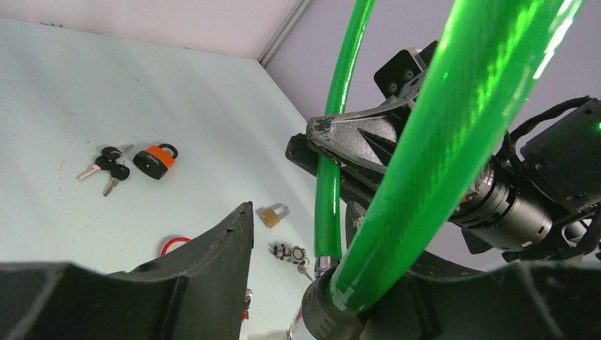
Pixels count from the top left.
What's the depth to point (147, 141)? Answer: 18.9 inches
Can you tell if point (285, 230) is more than 30 inches away from the camera? True or false? Answer: false
Could you tell me how far apart point (200, 50) and point (400, 63) really are? Answer: 25.9 inches
In this picture, how far from the camera is point (377, 251)? Answer: 2.5 inches
